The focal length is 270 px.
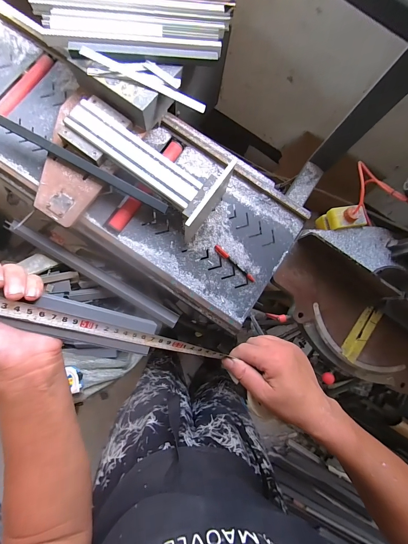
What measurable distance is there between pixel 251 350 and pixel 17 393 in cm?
23.6

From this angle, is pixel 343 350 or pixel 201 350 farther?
pixel 343 350

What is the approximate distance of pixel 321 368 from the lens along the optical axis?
1.32 metres

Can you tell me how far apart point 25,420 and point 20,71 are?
0.93m

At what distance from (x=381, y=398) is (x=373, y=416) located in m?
0.11

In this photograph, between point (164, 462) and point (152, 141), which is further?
point (152, 141)

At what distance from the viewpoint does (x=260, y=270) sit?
73.3 centimetres

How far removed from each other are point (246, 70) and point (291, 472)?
1779mm

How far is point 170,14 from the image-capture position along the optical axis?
0.68 metres

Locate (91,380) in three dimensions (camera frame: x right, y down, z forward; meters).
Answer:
(-0.300, 0.291, 0.710)

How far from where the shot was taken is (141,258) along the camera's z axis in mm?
686

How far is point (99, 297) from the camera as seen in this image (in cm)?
76.5

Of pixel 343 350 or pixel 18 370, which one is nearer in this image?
pixel 18 370

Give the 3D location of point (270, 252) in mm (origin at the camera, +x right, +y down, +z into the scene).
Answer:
(187, -56, 744)

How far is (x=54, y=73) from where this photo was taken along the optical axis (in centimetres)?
75.1

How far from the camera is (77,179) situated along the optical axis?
26.38 inches

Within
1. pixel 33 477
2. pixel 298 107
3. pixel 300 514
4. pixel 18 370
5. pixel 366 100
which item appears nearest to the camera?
pixel 18 370

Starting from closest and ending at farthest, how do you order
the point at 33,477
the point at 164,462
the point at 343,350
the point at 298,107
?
the point at 33,477 → the point at 164,462 → the point at 343,350 → the point at 298,107

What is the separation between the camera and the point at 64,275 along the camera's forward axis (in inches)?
30.20

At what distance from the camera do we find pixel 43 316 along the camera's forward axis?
0.821 ft

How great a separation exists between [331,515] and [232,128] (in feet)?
6.33

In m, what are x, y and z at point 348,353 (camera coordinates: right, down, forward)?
(0.389, 0.219, 0.713)

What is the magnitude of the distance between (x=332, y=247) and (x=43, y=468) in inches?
27.05
